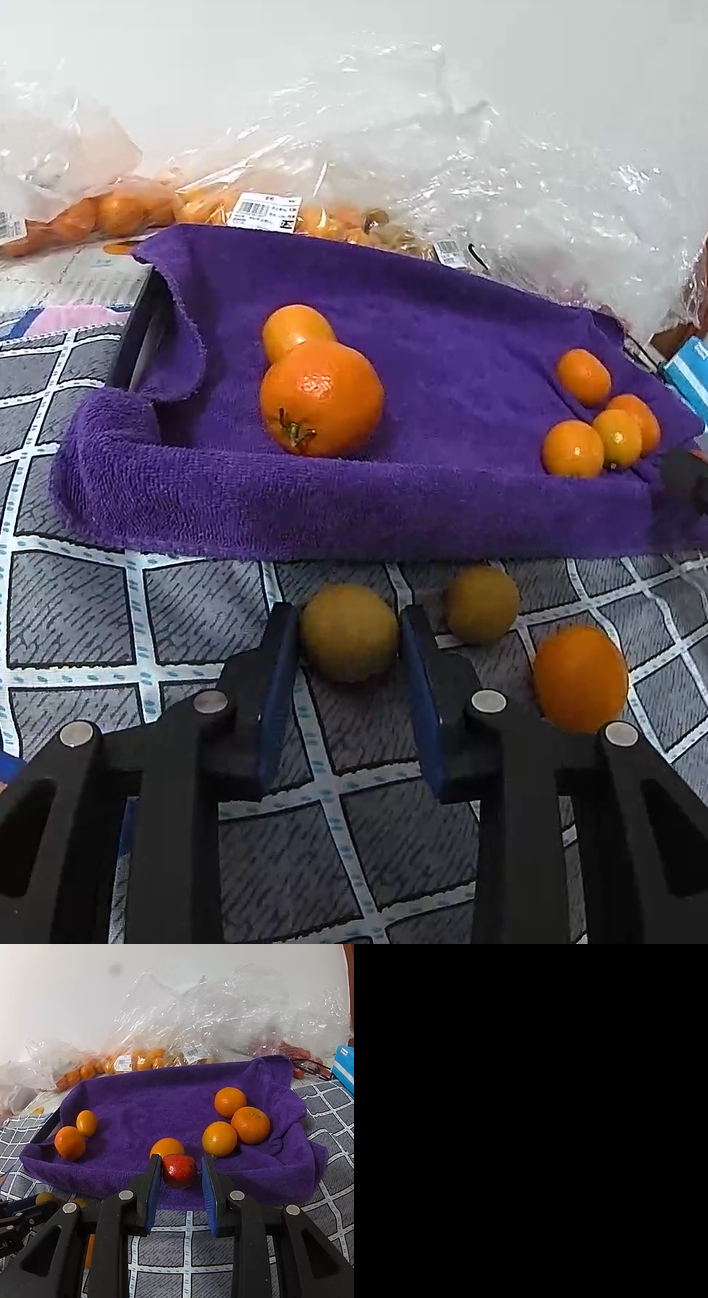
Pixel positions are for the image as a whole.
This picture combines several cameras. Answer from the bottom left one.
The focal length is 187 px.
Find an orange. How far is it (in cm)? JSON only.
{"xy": [167, 1147], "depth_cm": 16.8}
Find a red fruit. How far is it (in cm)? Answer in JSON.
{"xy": [179, 1170], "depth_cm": 11.1}
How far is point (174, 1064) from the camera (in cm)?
35.4
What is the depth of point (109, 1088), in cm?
31.7
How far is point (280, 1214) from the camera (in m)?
0.065
